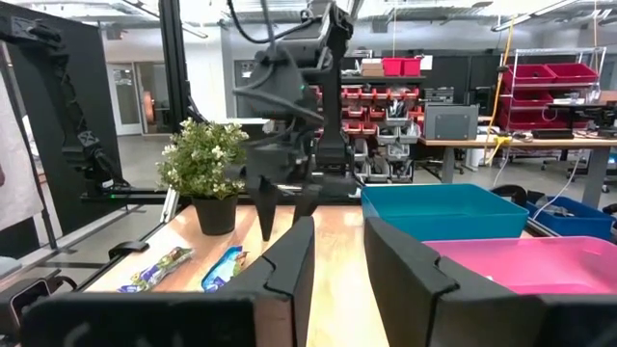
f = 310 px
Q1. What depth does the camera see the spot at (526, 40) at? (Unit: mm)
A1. approximately 4673 mm

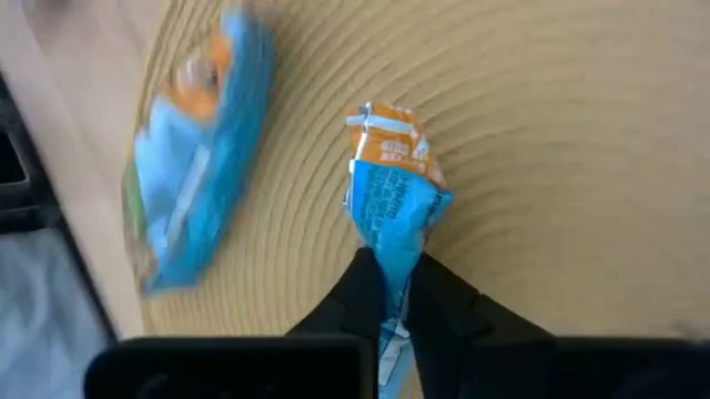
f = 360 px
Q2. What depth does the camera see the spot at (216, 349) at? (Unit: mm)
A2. approximately 35 mm

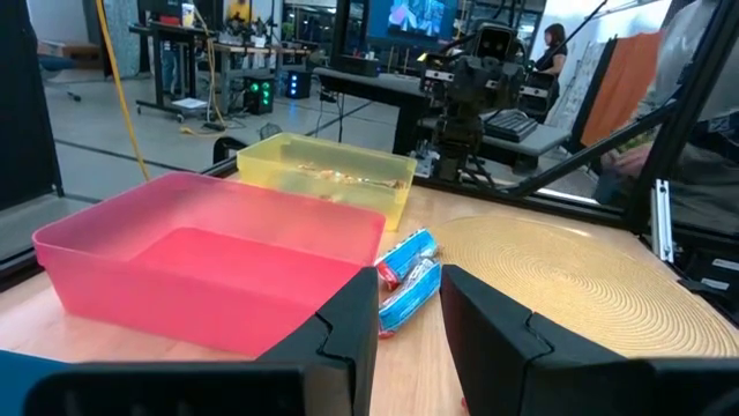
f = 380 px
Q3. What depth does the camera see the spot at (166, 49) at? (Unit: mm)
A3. approximately 3560 mm

